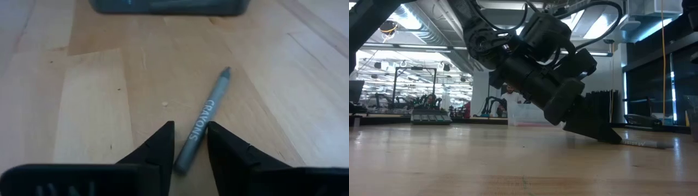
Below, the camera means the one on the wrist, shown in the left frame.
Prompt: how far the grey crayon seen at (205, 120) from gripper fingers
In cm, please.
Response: 1.3 cm

